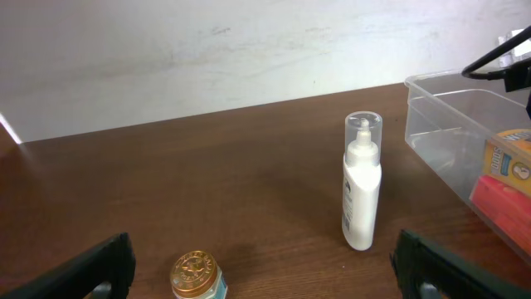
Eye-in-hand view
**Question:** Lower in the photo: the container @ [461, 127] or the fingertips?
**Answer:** The fingertips.

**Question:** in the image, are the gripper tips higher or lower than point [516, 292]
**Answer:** Higher.

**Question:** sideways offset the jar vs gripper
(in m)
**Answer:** 0.057 m left.

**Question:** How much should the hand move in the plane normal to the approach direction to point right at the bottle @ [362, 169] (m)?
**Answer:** 0.081 m right / 0.041 m down.

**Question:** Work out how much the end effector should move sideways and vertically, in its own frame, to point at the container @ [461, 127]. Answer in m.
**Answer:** 0.213 m right / 0.033 m down.

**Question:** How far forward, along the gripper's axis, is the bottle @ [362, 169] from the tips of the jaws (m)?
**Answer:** 0.125 m.

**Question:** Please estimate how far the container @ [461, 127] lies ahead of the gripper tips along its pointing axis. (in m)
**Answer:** 0.201 m.

